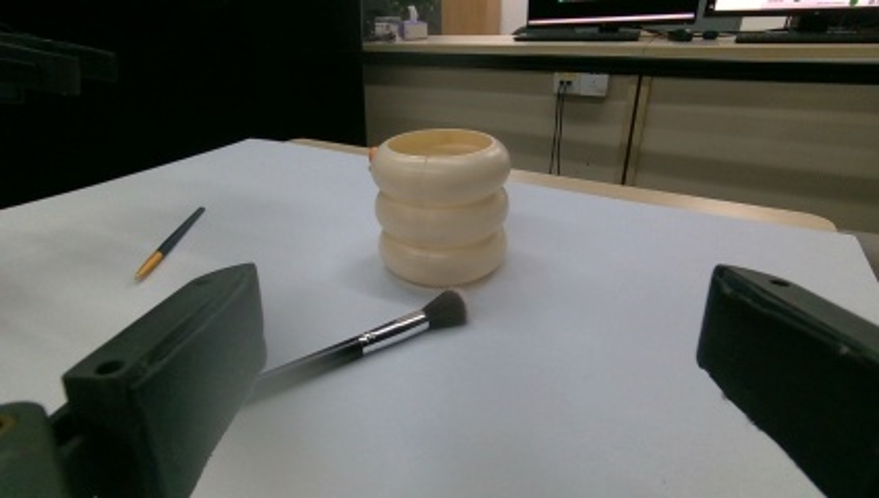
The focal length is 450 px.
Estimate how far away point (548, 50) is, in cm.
116.1
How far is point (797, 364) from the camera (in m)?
0.067
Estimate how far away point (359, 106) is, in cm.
156.3
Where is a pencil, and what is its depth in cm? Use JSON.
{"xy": [168, 241], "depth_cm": 41.0}
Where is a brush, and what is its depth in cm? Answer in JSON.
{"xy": [384, 335], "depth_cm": 27.7}
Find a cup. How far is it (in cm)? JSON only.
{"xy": [442, 208], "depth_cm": 30.7}
